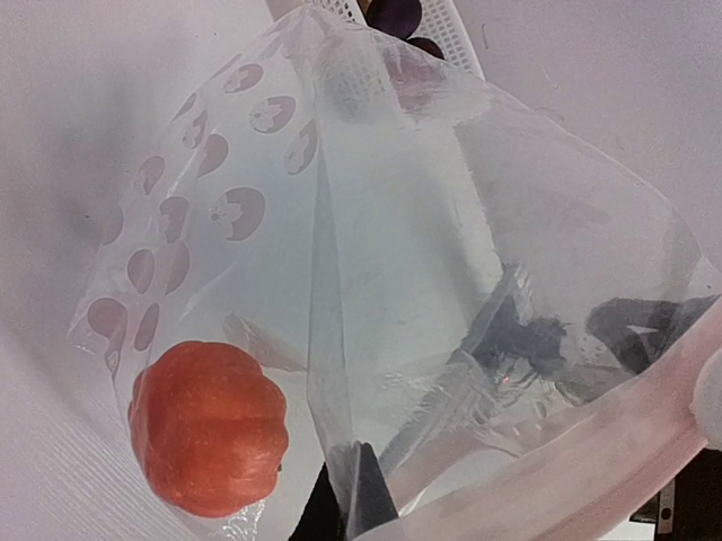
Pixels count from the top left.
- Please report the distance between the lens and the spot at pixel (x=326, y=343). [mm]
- 353mm
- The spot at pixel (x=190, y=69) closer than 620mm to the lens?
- Yes
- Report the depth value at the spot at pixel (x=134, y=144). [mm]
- 280mm
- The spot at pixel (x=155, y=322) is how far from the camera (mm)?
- 307mm
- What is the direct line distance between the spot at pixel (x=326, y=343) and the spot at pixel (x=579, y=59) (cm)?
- 56.5cm
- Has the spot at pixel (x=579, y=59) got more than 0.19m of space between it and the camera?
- Yes
